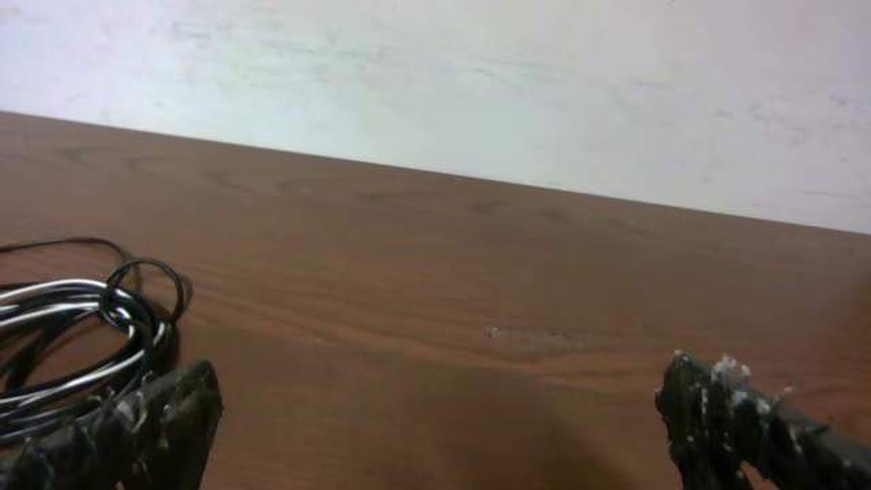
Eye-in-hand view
my fingertips and the coil at (82, 334), less than 59 centimetres apart? yes
